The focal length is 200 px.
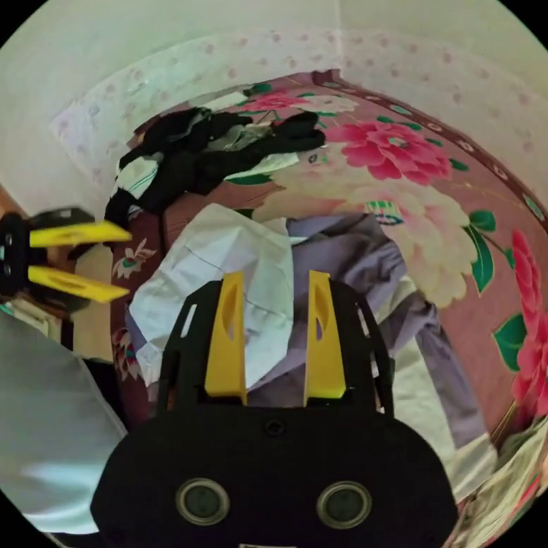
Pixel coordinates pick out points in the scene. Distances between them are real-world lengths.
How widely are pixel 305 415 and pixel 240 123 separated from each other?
91.3 centimetres

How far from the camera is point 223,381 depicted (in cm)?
6.2

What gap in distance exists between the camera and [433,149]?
61.9cm

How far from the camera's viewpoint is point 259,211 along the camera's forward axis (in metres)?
0.494

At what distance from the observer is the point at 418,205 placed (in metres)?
0.459

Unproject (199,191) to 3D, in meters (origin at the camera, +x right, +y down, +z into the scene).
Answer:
(-0.227, -0.251, 0.557)

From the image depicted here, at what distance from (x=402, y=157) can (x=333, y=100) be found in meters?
0.751

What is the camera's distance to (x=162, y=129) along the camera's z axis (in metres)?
0.539

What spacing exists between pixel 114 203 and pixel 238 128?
51.7cm

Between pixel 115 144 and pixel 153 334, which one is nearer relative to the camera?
pixel 153 334

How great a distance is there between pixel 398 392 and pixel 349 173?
0.575 metres

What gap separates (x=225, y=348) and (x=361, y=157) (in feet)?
2.441

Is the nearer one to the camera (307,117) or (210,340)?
(210,340)

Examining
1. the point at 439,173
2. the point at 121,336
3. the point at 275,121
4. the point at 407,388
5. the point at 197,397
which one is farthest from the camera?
the point at 275,121

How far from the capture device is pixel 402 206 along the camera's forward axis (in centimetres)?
46.0

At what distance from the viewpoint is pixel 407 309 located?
290 mm

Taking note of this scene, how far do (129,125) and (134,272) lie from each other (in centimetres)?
140.3

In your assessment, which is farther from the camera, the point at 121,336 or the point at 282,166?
the point at 282,166

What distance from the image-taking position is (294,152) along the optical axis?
591 mm

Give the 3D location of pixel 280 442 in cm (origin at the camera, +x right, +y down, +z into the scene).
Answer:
(0.2, 4.4, 4.1)

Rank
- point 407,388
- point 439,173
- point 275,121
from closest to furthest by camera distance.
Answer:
point 407,388 → point 439,173 → point 275,121

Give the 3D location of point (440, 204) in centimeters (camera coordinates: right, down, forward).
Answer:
(49.8, -21.0, 45.5)

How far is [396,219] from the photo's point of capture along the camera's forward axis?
440 mm
